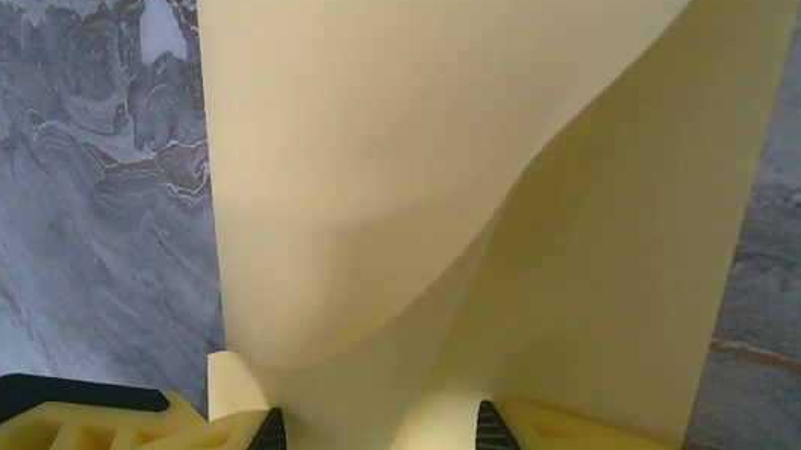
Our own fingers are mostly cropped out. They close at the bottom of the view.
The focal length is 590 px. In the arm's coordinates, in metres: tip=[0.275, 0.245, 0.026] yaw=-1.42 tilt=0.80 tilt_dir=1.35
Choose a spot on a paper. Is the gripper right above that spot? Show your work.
Paper: pixel (397, 52)
Where the gripper would land: (431, 402)
Error right in the picture ~ -0.004 m
Error up in the picture ~ 0.059 m
Picture right, in the arm's axes = (cos(yaw), sin(yaw)) = (cos(-1.42), sin(-1.42)) = (0.150, -0.989)
Picture up, in the arm's axes = (-sin(yaw), cos(yaw)) = (0.989, 0.150)
Move = error right * picture right + error up * picture up = -0.004 * (0.150, -0.989) + 0.059 * (0.989, 0.150) = (0.058, 0.013) m
Target = tip + move = (0.275, 0.245) + (0.058, 0.013) = (0.333, 0.258) m
Distance to move = sqrt(0.058**2 + 0.013**2) = 0.059 m
Lined up (within 0.02 m)? 0.059 >= 0.02, so no
